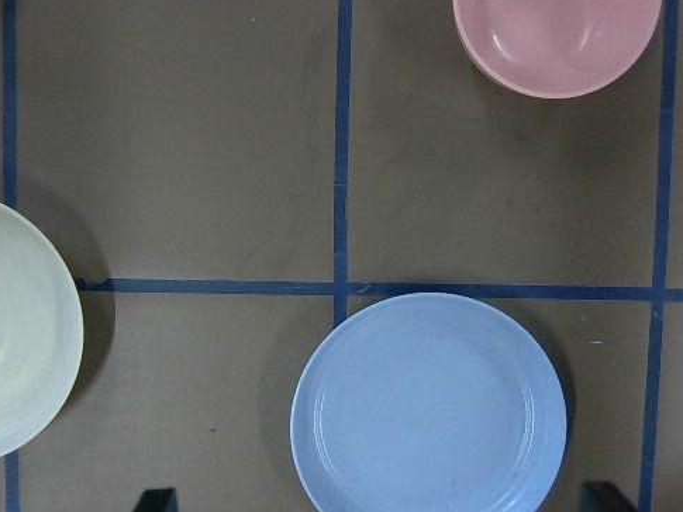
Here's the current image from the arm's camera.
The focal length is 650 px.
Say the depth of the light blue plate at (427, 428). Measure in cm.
That's 49.8 centimeters.
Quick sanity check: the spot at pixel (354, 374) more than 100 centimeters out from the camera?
no
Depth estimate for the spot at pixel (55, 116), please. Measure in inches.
It's roughly 18.9 inches from the lens.
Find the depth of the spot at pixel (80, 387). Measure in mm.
The camera is 492 millimeters from the spot at pixel (80, 387).
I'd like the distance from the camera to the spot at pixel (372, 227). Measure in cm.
The depth is 49.2 centimeters.
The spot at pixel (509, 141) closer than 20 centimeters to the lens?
no
